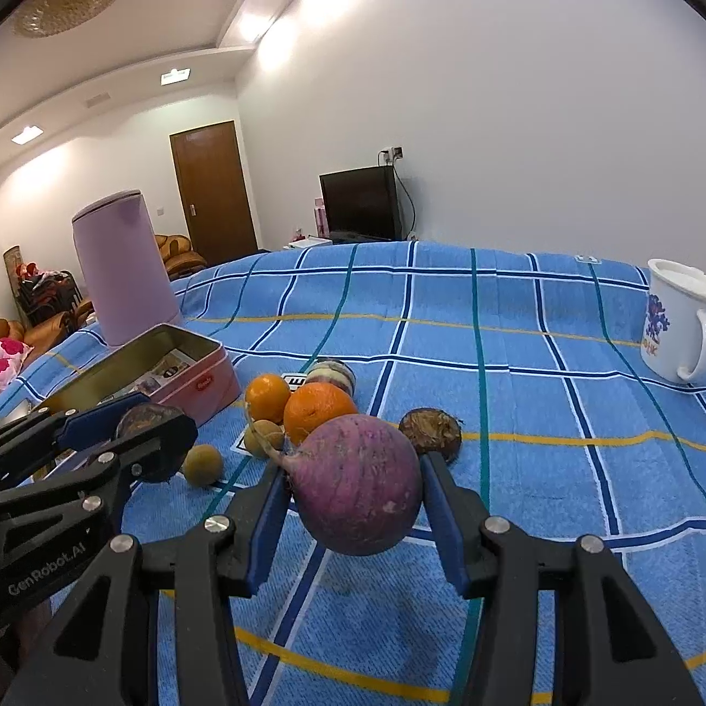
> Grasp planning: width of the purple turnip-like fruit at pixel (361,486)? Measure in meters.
0.043 meters, roughly.
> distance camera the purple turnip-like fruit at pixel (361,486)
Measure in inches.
That's 3.7 inches.
